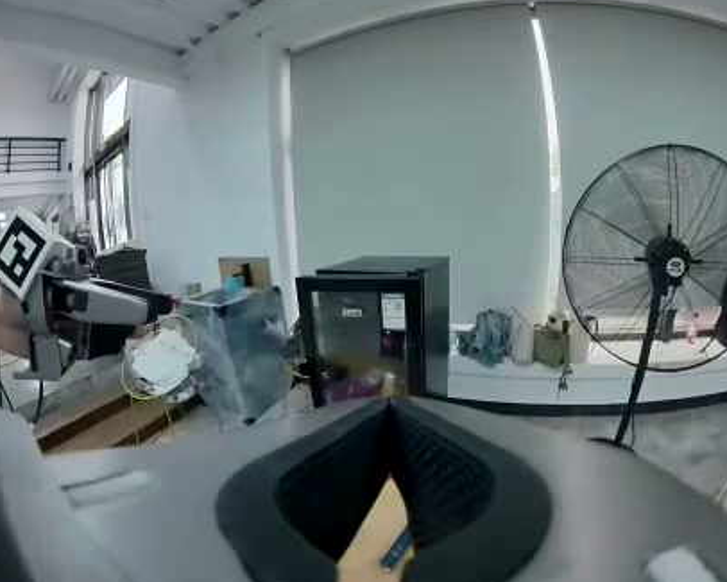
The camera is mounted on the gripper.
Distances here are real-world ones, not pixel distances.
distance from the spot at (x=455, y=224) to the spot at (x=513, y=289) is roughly 52.1 cm
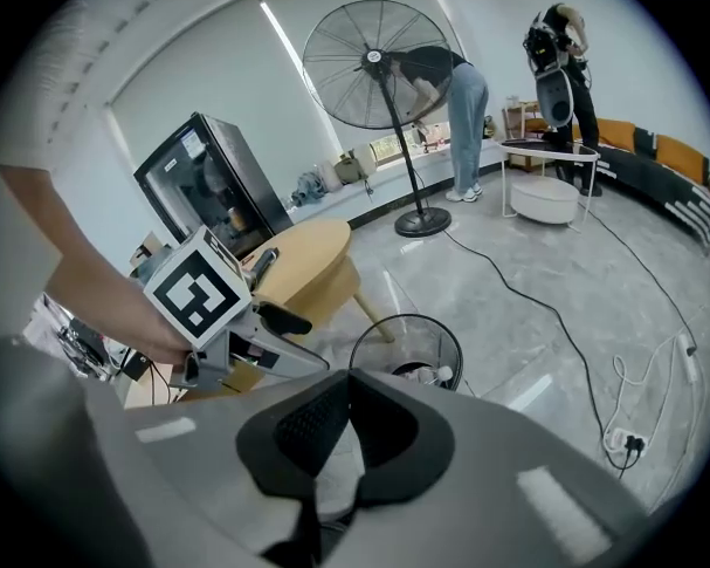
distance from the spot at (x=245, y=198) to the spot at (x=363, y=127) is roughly 73.4 cm
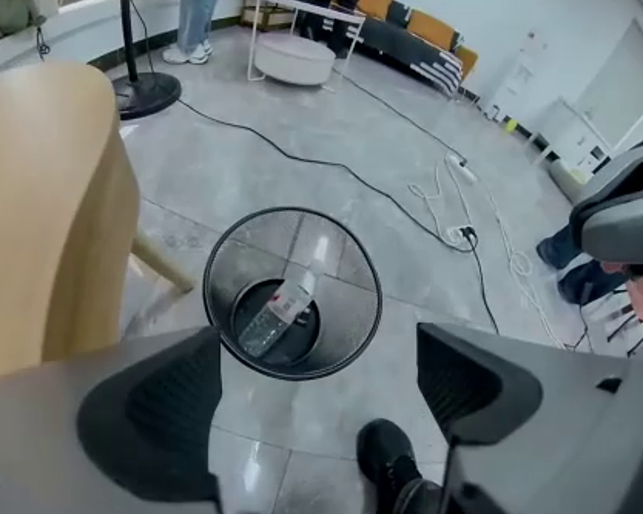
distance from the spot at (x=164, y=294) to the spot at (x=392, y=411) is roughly 58.1 cm
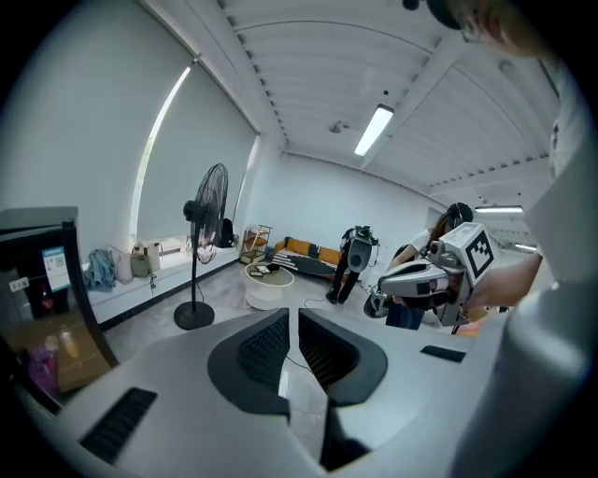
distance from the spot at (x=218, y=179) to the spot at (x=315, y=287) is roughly 234.9 cm
